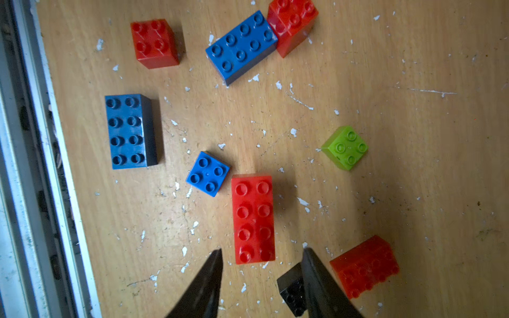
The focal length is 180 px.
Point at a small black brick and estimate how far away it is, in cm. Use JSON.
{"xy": [291, 291], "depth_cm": 17.9}
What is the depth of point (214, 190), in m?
0.17
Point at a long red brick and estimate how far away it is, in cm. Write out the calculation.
Location: (253, 218)
Edge pixels: (251, 176), (255, 262)
Apparent size = √((255 - 251)² + (262 - 176)²) = 86 px
True size ≈ 6.2 cm
Distance from the camera = focal length × true size / apparent size = 180 × 6.2 / 86 = 13.0 cm
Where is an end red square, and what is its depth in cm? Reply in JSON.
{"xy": [291, 25], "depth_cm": 15.0}
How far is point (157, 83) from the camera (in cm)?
18.0
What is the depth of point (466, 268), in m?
0.22
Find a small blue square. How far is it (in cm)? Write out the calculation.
Location: (208, 173)
Edge pixels: (199, 189), (216, 159)
Apparent size = √((216 - 199)² + (189 - 159)²) = 34 px
True size ≈ 3.1 cm
Distance from the camera = focal length × true size / apparent size = 180 × 3.1 / 34 = 16.4 cm
